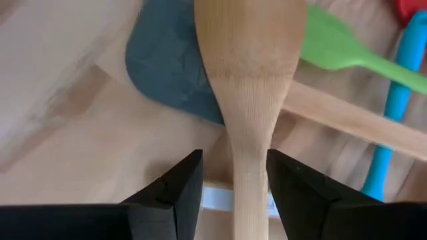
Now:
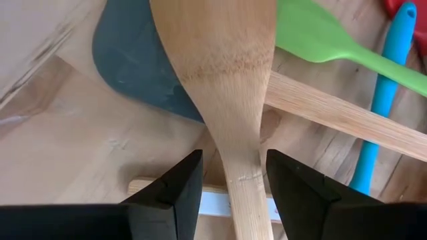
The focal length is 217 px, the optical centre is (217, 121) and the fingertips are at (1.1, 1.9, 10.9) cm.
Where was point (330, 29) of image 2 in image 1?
[344, 39]
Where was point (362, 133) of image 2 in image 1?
[373, 137]
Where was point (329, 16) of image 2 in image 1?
[343, 26]
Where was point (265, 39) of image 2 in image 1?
[291, 52]
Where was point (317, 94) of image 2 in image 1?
[331, 100]
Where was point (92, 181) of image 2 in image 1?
[122, 178]
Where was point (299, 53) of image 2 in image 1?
[315, 61]
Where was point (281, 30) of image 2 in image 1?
[304, 44]
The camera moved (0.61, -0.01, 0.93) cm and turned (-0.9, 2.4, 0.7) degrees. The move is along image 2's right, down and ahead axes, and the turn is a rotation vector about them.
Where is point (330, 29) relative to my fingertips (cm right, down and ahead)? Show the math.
Same point in image 1: (344, 39)
Lens distortion: small
Corrected for the turn = (344, 39) rotated by (0.9, -2.4, -0.7) degrees = (332, 36)
Parallax in y = 36 − 29 = 7 px, too small to triangulate
Depth by eye ≈ 13.3 cm
Right of the camera = (x − centre x) × depth / focal length = (330 − 217) × 13.3 / 217 = 6.9 cm
Down from the camera = (y − centre y) × depth / focal length = (29 − 121) × 13.3 / 217 = -5.6 cm
Offset = (right, down, depth) − fingertips = (6.9, -5.6, 13.3) − (1.1, 1.9, 10.9) = (5.8, -7.5, 2.4) cm
Would the fingertips close on that exact spot? no
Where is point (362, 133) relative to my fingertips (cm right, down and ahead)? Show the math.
Same point in image 1: (373, 137)
Lens distortion: small
Corrected for the turn = (373, 137) rotated by (0.9, -2.4, -0.7) degrees = (360, 131)
Parallax in x = 360 − 362 = -2 px, too small to triangulate
Depth by eye ≈ 13.0 cm
Right of the camera = (x − centre x) × depth / focal length = (362 − 217) × 13.0 / 217 = 8.7 cm
Down from the camera = (y − centre y) × depth / focal length = (133 − 121) × 13.0 / 217 = 0.7 cm
Offset = (right, down, depth) − fingertips = (8.7, 0.7, 13.0) − (1.1, 1.9, 10.9) = (7.6, -1.2, 2.1) cm
Would the fingertips close on that exact spot? no
